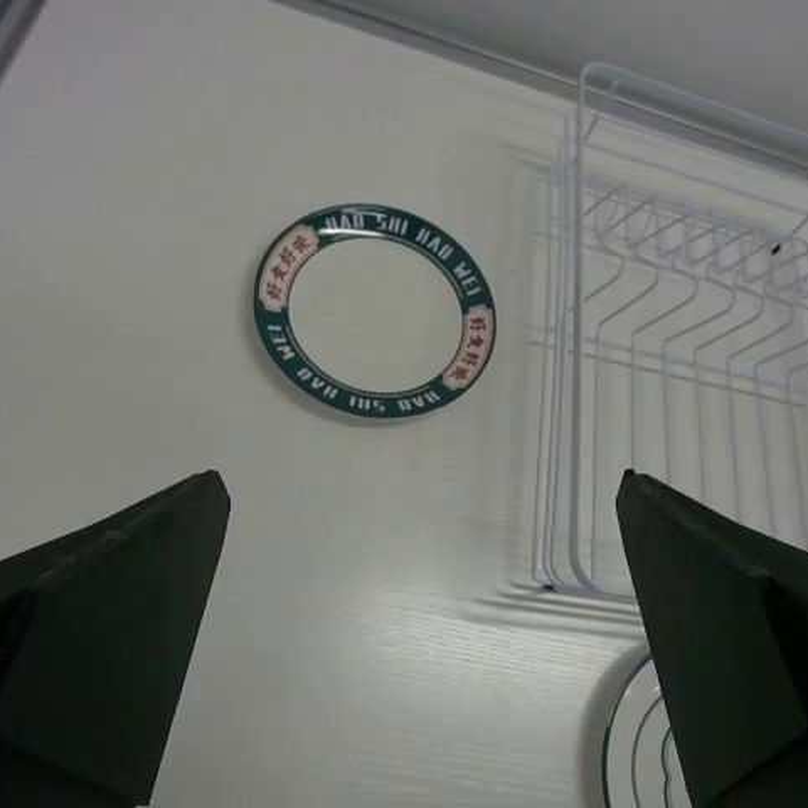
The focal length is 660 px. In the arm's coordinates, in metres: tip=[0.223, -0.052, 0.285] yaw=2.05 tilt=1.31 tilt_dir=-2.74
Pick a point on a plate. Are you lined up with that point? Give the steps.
Plate: pixel (372, 307)
Where the gripper would land if it went straight down: (300, 623)
Gap right in the picture ≈ 0.034 m
Gap up in the picture ≈ 0.227 m
Picture right, in the arm's axes = (cos(yaw), sin(yaw)) = (cos(2.05), sin(2.05)) = (-0.461, 0.887)
Picture up, in the arm's axes = (-sin(yaw), cos(yaw)) = (-0.887, -0.461)
Move = gap right * picture right + gap up * picture up = 0.034 * (-0.461, 0.887) + 0.227 * (-0.887, -0.461) = (-0.217, -0.074) m
Target = tip + move = (0.223, -0.052) + (-0.217, -0.074) = (0.006, -0.126) m
Length of the move = sqrt((-0.217)^2 + (-0.074)^2) = 0.229 m
Lined up (within 0.02 m)? 0.229 >= 0.02, so no
